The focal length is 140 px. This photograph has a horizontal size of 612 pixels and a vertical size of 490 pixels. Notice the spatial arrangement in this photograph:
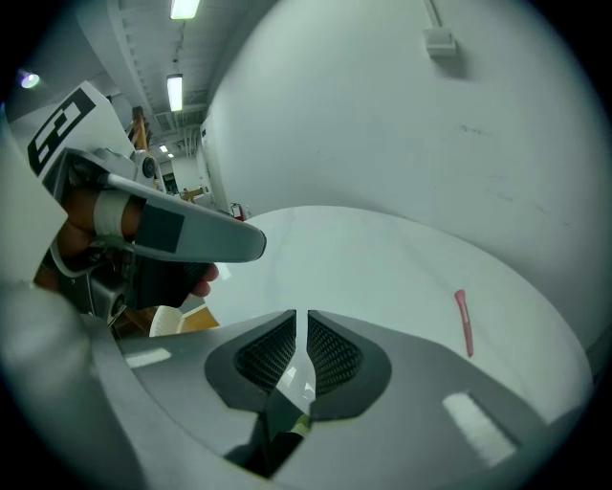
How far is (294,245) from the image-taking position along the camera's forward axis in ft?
1.14

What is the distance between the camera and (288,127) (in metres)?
0.68

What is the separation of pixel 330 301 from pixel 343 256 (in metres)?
0.12

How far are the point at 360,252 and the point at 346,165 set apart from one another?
1.361 feet

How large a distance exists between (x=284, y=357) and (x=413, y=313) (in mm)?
194

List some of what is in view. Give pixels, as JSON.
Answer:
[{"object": "pink stick", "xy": [466, 322]}]

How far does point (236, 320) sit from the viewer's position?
18.7cm

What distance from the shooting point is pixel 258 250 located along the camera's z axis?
0.10m

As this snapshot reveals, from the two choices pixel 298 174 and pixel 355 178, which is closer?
pixel 355 178

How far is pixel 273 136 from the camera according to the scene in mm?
810

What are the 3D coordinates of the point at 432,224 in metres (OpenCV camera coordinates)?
(0.411, -0.063, 0.377)

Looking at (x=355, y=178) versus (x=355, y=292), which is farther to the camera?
(x=355, y=178)

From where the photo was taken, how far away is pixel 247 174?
4.408ft

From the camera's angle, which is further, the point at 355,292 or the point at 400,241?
the point at 400,241

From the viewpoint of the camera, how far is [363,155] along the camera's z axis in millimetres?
468

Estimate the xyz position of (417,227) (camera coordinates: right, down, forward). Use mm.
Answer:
(354, -53, 390)

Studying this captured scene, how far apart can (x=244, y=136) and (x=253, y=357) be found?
1579mm

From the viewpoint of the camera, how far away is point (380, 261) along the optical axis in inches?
10.84
